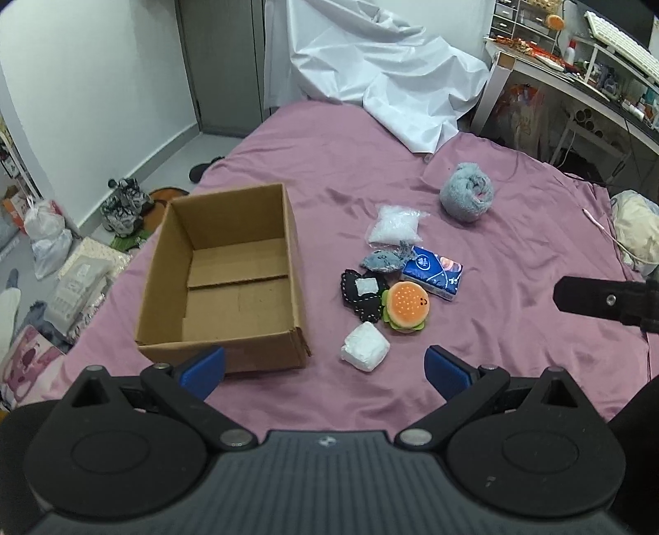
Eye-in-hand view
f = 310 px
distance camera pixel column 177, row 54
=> Around 1122 millimetres.
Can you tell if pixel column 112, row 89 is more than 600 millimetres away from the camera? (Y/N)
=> Y
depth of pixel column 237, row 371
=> That's 290 millimetres.
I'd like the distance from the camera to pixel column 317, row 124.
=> 620 millimetres or so.
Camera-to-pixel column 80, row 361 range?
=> Approximately 302 millimetres.
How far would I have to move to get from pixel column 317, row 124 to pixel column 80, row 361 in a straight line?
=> It's about 633 millimetres.
